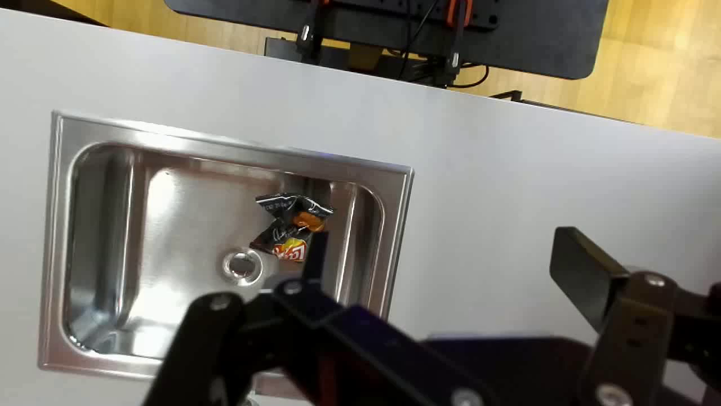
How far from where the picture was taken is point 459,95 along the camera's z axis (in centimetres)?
56.4

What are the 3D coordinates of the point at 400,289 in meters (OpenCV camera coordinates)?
(0.054, 0.125, 0.609)

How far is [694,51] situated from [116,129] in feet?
6.241

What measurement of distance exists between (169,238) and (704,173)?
821mm

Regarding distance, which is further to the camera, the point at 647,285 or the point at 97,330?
the point at 97,330

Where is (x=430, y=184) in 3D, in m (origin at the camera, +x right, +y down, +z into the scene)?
(0.093, -0.029, 0.580)

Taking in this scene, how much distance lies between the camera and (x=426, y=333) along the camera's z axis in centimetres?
62.5

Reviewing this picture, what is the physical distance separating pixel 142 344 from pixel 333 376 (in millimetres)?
645

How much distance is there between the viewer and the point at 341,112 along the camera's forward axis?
1.822ft

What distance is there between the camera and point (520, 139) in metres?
0.579

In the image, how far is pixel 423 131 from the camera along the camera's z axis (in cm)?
56.7

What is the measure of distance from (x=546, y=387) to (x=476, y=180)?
0.521 metres

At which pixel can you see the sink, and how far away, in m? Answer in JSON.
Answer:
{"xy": [59, 225], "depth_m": 0.544}

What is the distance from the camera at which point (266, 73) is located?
54.1 cm

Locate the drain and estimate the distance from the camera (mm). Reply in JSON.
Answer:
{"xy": [243, 266], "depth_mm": 680}

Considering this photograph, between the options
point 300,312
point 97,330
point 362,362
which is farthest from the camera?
point 97,330

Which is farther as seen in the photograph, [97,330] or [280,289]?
[97,330]

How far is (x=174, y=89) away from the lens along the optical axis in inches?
21.17

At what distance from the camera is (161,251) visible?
2.190ft
